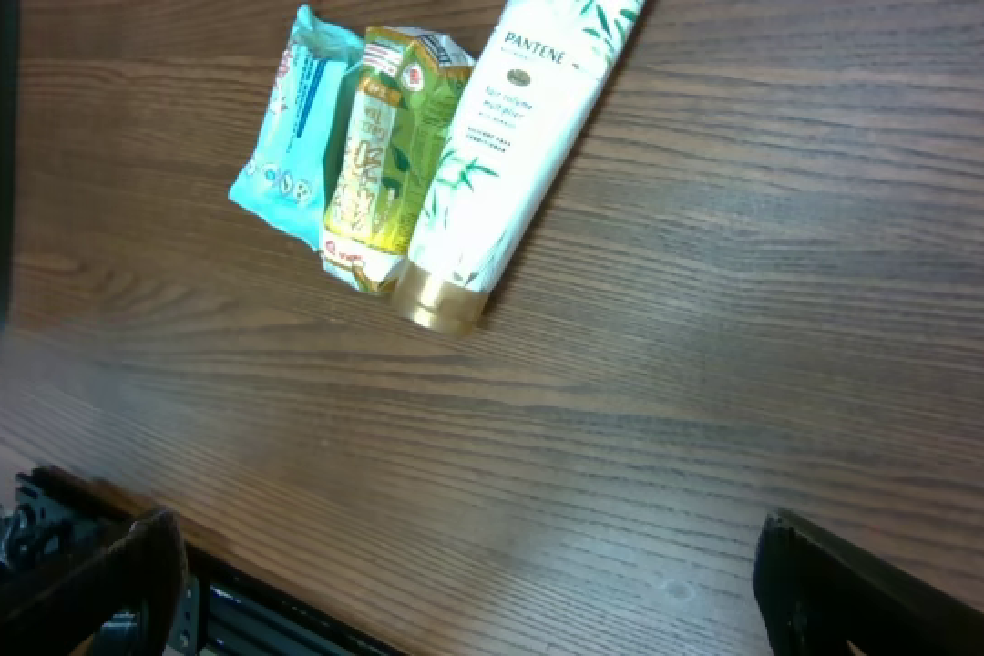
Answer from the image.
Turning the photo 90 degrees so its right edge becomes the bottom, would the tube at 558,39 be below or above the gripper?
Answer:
below
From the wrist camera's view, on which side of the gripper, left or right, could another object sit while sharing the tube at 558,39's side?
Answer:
right
